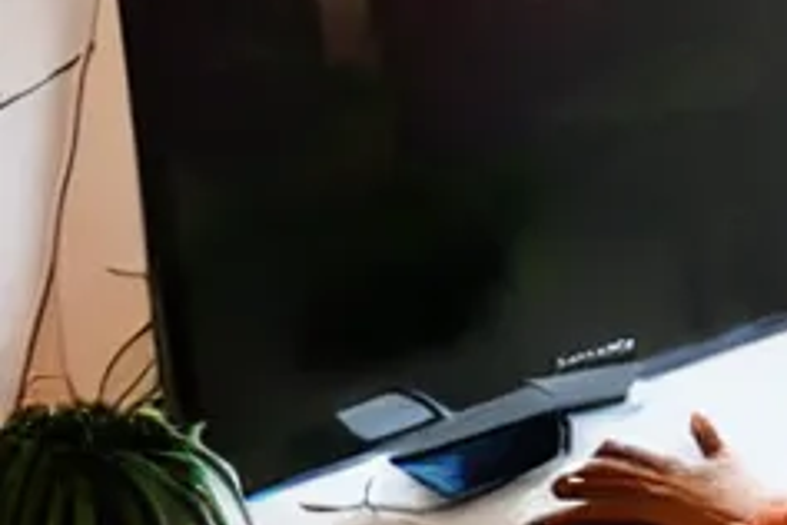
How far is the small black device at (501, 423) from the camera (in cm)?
264.9
